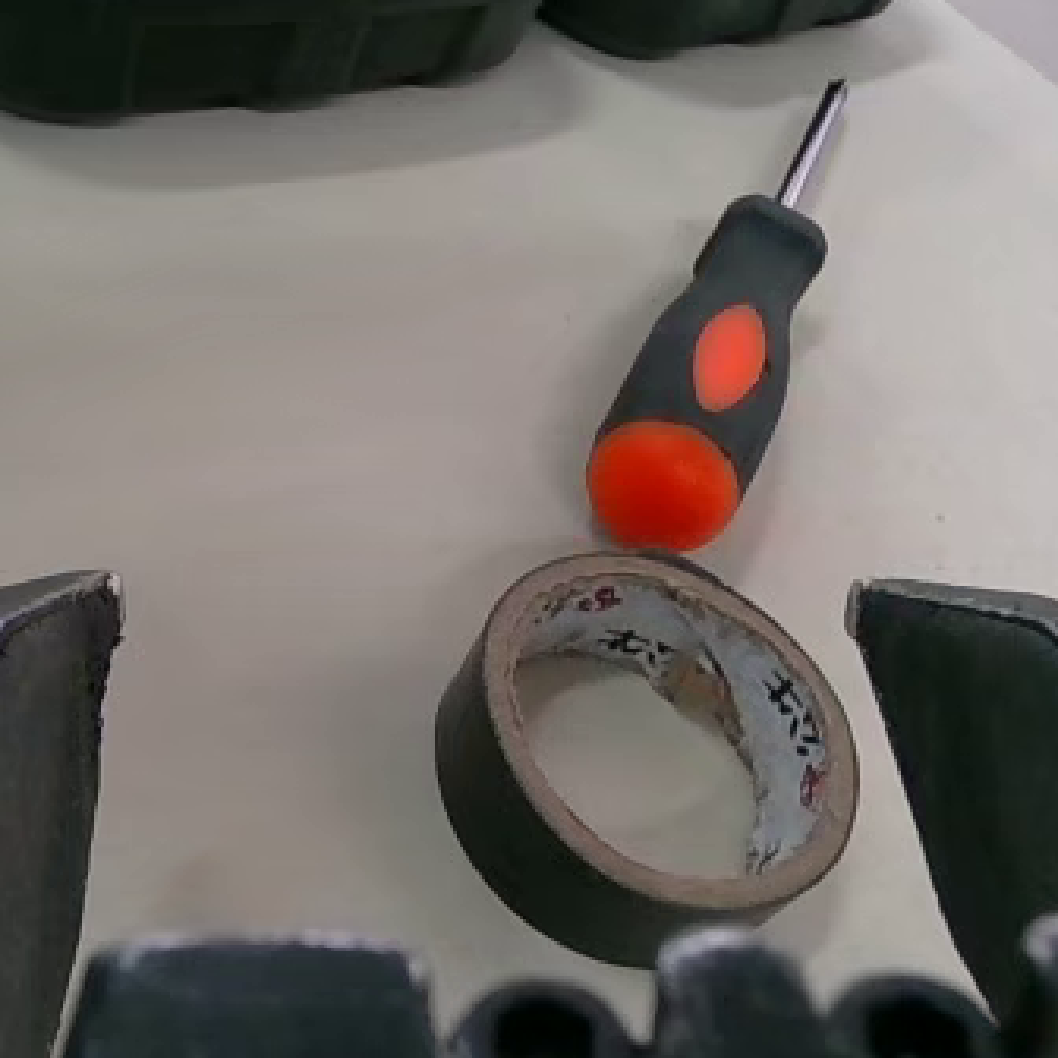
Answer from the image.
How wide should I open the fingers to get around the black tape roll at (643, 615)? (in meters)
roughly 0.048 meters
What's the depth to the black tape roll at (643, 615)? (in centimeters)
16.7 centimeters or so.
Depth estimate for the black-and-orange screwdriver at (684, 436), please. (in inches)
The camera is 7.0 inches from the black-and-orange screwdriver at (684, 436).
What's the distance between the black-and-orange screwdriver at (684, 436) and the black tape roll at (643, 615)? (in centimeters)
Best guess: 2.9 centimeters.
